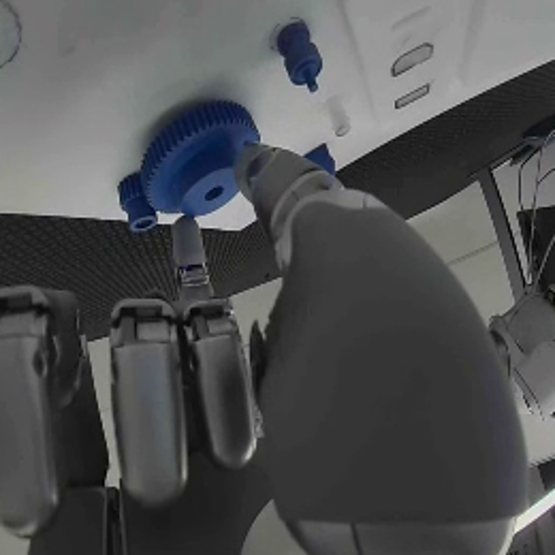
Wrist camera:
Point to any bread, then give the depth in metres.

I can't tell, because I don't see any bread.

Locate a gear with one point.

(201, 159)

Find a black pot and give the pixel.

I don't see any black pot in this image.

